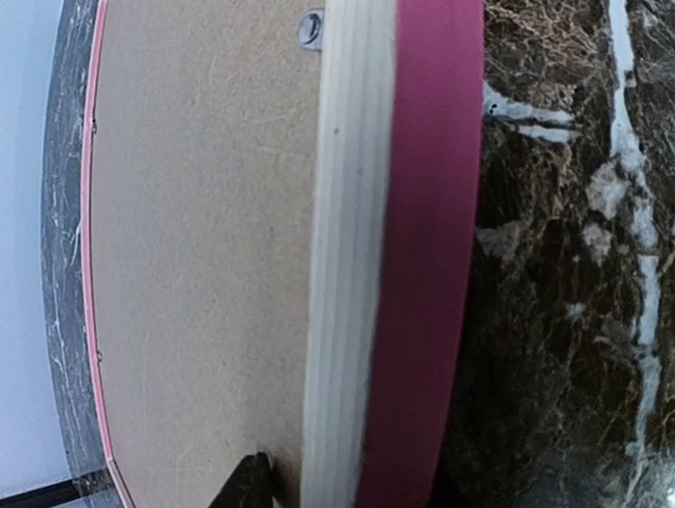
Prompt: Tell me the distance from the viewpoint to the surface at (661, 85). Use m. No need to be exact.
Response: Approximately 0.09 m.

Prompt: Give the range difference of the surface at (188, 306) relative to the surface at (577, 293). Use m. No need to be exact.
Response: Approximately 0.03 m.

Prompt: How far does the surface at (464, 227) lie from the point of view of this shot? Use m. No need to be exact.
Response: Approximately 0.07 m.

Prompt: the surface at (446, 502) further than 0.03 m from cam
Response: Yep.

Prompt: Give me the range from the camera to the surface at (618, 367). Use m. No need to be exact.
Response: Approximately 0.10 m.

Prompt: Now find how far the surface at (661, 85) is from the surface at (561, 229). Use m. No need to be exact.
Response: Approximately 0.05 m.

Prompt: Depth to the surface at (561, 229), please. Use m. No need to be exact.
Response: Approximately 0.11 m.

